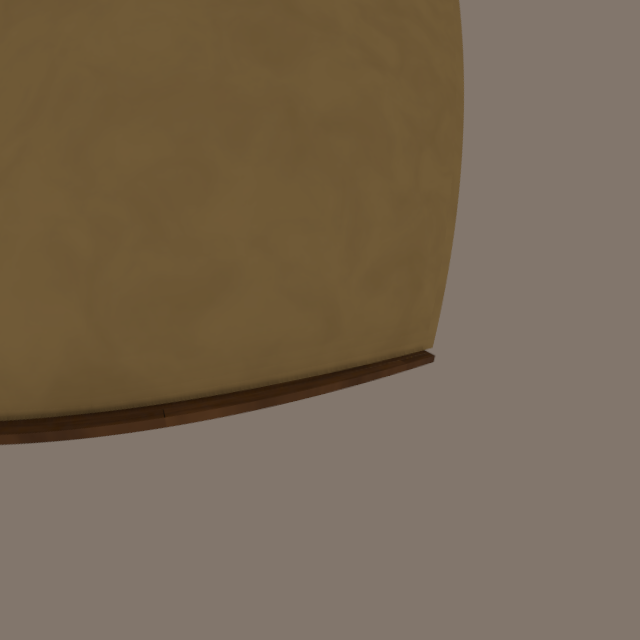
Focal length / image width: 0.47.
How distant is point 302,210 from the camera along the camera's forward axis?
1178 millimetres

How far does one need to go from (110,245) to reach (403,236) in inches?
54.46

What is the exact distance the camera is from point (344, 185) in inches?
48.97

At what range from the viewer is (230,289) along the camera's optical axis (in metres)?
1.12

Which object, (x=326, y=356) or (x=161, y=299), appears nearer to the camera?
(x=161, y=299)

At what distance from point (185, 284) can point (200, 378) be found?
401 mm

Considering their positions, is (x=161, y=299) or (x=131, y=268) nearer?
(x=131, y=268)

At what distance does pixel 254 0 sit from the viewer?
2.299ft

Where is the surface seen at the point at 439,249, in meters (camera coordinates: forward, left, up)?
(1.746, -0.754, 0.445)

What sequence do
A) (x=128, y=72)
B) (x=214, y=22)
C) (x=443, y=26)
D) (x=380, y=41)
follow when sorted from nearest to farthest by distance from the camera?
(x=128, y=72) < (x=214, y=22) < (x=380, y=41) < (x=443, y=26)

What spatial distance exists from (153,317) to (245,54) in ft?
3.55

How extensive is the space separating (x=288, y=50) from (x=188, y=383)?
1.47 metres

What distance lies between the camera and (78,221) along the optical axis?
728mm

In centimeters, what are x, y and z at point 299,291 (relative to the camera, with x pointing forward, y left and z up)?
(129.6, 8.9, 12.4)

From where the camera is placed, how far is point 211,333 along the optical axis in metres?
1.13

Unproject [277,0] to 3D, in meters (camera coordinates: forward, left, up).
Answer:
(0.742, 0.183, 1.373)

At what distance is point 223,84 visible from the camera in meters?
0.82

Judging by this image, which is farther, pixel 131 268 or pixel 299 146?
pixel 299 146

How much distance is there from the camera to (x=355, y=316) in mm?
1523

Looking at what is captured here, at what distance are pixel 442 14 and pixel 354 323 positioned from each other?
89.33 inches

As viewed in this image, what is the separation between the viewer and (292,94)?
970 mm

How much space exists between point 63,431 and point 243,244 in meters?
1.03

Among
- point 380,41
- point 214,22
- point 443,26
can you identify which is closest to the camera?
point 214,22
